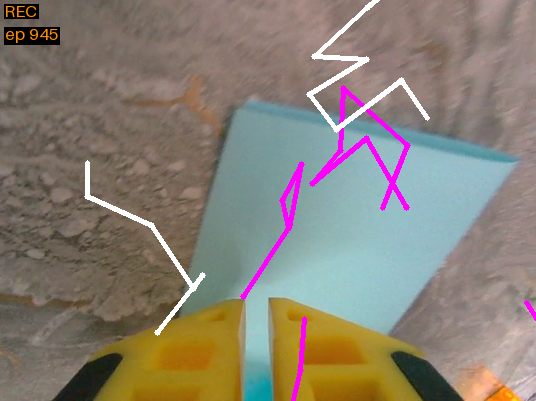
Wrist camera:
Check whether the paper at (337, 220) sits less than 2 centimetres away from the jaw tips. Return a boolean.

false

